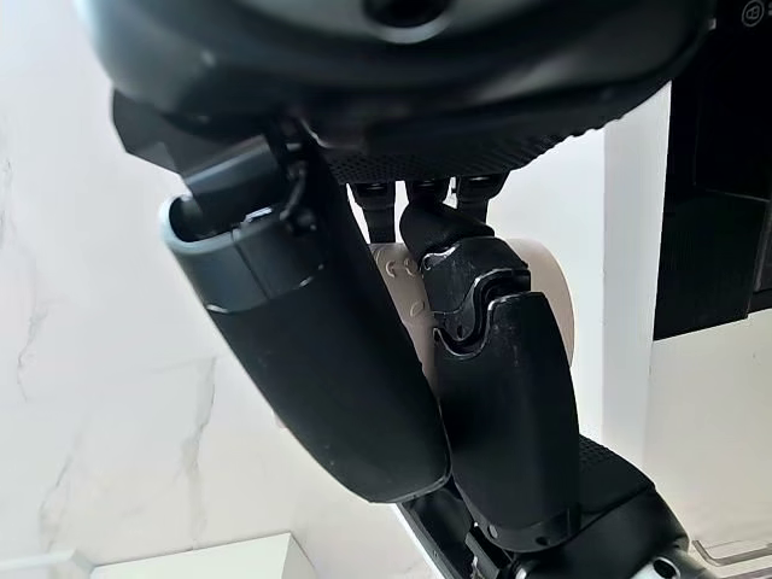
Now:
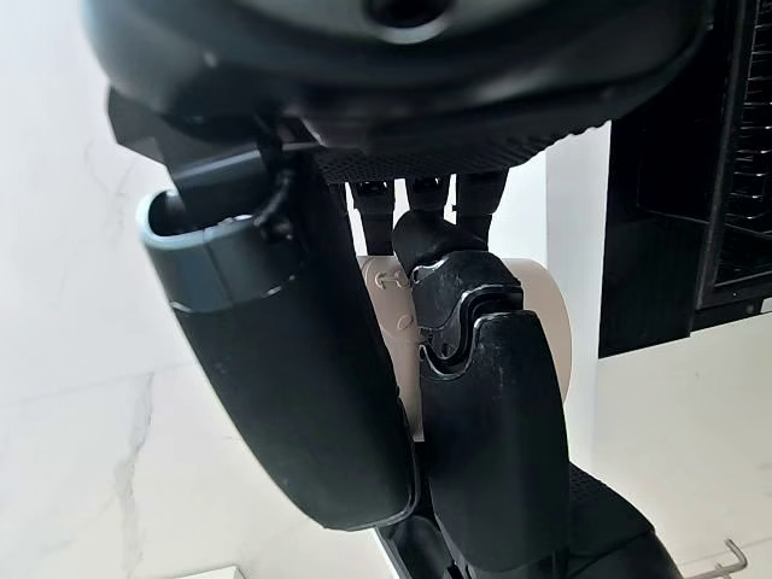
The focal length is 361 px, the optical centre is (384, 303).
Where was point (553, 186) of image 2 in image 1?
[609, 176]
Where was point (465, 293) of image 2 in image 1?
moved
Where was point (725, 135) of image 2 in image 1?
out of view
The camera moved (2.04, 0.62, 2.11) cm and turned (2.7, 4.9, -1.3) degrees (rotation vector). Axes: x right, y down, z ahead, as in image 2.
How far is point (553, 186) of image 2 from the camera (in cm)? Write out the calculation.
Match in image 1: (609, 176)
Lens distortion: small
Without the rotation = (609, 176) rotated by (-2.7, -4.9, 1.3) degrees = (568, 205)
Parallax in y = 205 - 186 = 19 px
Pixels from centre = 205 - 303 = -98 px
Depth = (focal length * move down - pixels from centre * move ahead) / parallax = (361 * 0.62 - (-98) * 2.11) / 19 = (223.82 - (-206.78)) / 19 = 430.6 / 19 = 22.7 cm
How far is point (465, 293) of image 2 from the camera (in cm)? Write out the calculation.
Match in image 1: it moved, so can't triangulate
Depth by eye: about 7.3 cm
